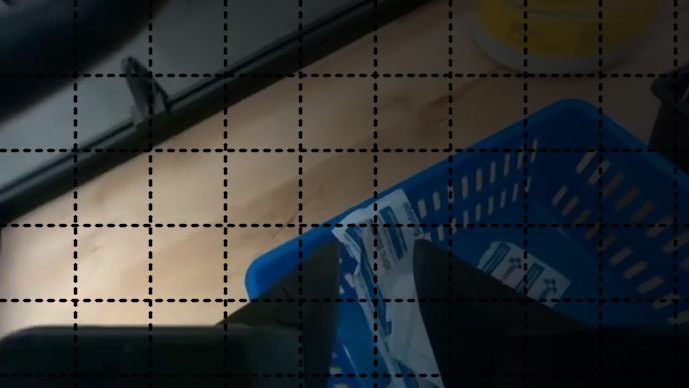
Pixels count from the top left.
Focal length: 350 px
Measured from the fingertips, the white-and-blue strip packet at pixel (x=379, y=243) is 2.9 cm away.
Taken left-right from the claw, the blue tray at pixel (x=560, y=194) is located 9.3 cm to the right.
